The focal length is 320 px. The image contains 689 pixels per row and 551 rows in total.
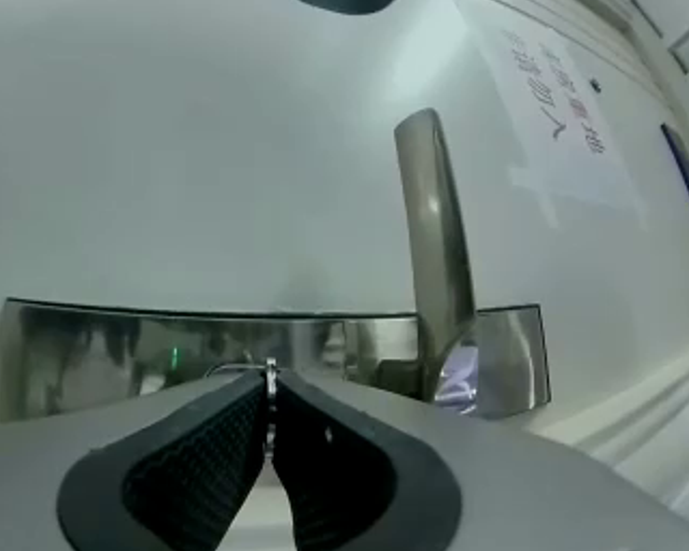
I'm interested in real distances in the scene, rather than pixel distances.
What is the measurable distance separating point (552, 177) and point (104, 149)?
1.209 ft

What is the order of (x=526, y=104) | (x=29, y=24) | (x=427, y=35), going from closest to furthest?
(x=29, y=24) < (x=427, y=35) < (x=526, y=104)

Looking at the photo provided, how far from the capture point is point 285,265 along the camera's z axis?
0.565 feet

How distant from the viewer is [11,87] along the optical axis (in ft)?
0.389

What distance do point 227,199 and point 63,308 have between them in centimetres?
10.3

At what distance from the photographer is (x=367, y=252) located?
7.61 inches

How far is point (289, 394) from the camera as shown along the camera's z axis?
0.336ft

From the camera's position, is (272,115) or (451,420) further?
(272,115)

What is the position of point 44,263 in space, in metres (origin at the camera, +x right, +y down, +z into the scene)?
(-0.148, 0.000, 0.120)

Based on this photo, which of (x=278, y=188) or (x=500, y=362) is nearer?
(x=278, y=188)

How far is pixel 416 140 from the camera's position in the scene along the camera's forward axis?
5.78 inches

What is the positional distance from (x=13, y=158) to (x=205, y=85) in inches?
5.21

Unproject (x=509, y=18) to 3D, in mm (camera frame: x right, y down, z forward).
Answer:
(258, -345, 371)

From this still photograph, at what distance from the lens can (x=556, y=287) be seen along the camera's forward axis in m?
0.255

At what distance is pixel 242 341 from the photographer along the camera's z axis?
5.89 inches

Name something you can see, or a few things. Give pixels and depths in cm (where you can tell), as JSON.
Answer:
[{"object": "lock plate", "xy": [106, 356], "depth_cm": 12.3}, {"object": "key", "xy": [270, 369]}]

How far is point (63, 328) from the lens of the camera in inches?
4.59

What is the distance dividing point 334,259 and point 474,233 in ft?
0.361
